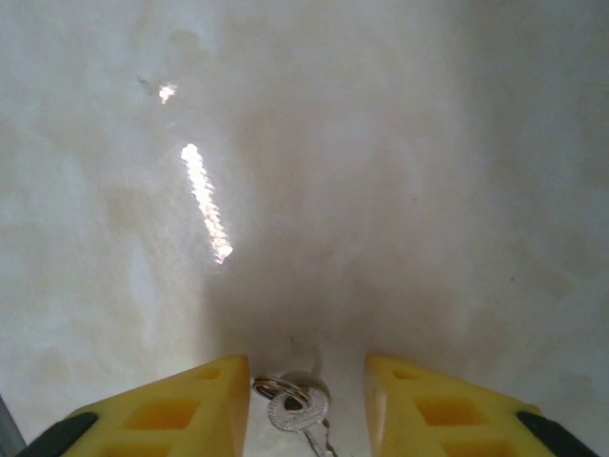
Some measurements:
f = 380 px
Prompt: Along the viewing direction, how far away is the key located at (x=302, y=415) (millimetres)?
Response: 98

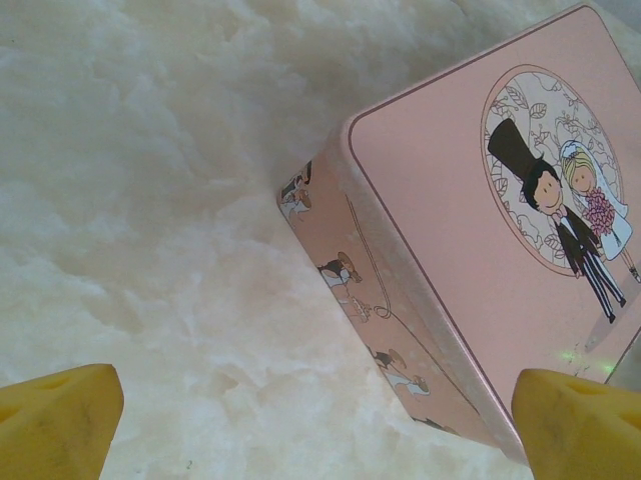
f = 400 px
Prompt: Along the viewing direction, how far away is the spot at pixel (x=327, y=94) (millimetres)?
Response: 264

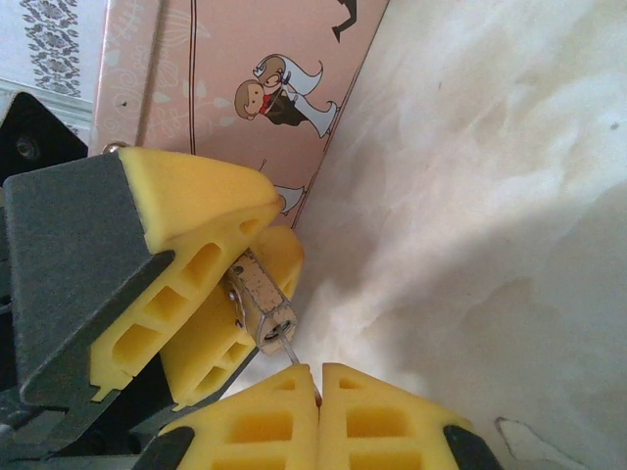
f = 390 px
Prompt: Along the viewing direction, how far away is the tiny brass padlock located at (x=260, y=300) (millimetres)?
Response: 99

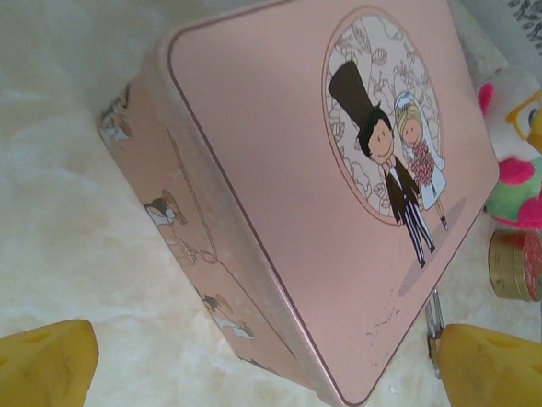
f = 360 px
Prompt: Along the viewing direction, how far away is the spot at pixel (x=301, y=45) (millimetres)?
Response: 159

